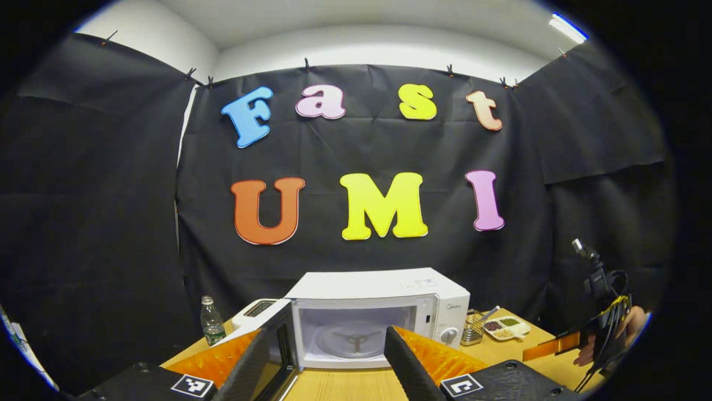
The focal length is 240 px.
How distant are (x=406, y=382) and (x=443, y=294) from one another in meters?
0.382

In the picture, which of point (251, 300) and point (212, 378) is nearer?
point (212, 378)

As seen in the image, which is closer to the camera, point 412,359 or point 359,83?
point 412,359

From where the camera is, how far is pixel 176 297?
26.43 inches

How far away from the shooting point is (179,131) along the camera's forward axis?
0.822m

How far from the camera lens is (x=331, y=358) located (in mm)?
419

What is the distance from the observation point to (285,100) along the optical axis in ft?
3.168

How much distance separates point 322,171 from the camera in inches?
35.86

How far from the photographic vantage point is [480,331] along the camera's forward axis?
0.511 metres

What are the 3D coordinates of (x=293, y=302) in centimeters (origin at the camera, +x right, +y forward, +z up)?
(-12.3, 41.2, -22.9)

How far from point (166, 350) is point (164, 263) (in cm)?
43.2

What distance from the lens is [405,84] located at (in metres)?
1.006

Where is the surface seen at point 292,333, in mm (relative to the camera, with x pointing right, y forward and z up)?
(-124, 389, -305)

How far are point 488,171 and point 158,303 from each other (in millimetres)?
1512

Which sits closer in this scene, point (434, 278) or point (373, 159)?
point (434, 278)

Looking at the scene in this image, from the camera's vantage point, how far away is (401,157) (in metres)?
0.943

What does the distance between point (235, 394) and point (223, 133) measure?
111.8 centimetres
